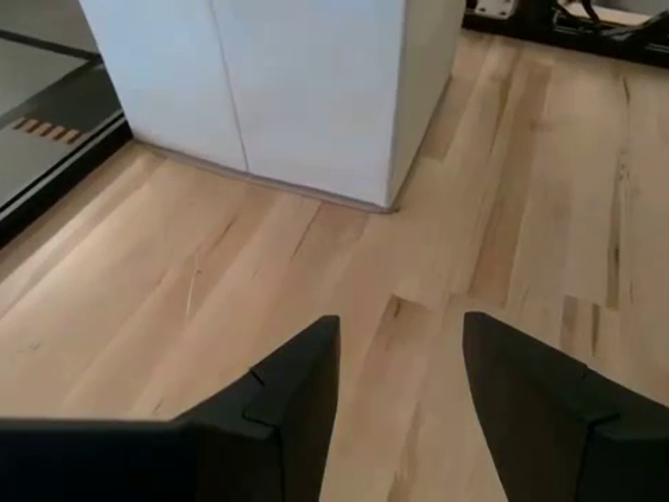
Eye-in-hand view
i need the depth for point column 191, row 336
[mm] Format: JSON Answer: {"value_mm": 336}
Find the depth of point column 423, row 363. [mm] Format: JSON Answer: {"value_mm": 322}
Determine whether the box at pixel column 297, row 84 is located at a distance greater than 500mm from the camera. Format: JSON Answer: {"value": false}
Between point column 567, row 225 and point column 75, row 345, which is further from where the shot was taken? Format: JSON Answer: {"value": "point column 567, row 225"}
How much distance separates the camera from point column 648, row 261 in mm? Format: JSON Answer: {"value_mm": 384}
How far does point column 294, row 82 lie from the point of view of this shot in mm? Format: JSON Answer: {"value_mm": 344}
